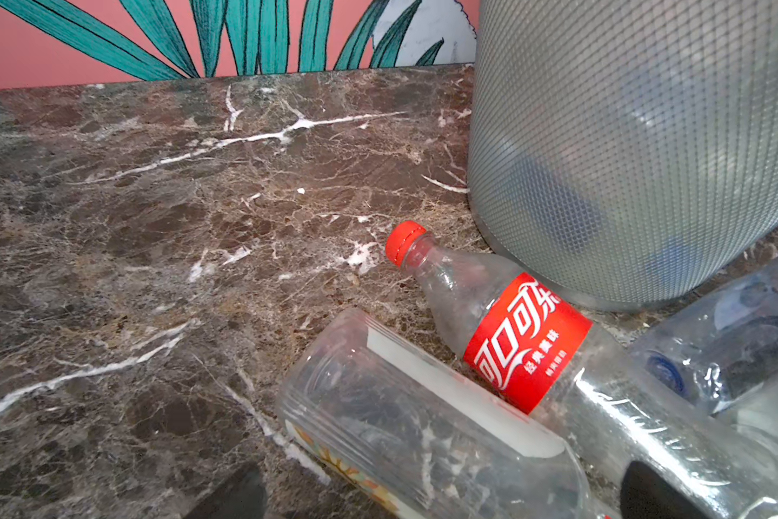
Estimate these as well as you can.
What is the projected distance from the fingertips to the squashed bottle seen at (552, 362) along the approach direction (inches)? 3 in
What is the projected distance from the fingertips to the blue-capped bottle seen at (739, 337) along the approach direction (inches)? 4 in
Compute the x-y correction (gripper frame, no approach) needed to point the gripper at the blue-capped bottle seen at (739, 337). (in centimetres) 17 cm to the right, 3 cm down
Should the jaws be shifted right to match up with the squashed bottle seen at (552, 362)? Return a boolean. True
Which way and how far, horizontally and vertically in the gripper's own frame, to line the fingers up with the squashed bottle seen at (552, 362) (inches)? 2 in to the right, 1 in down
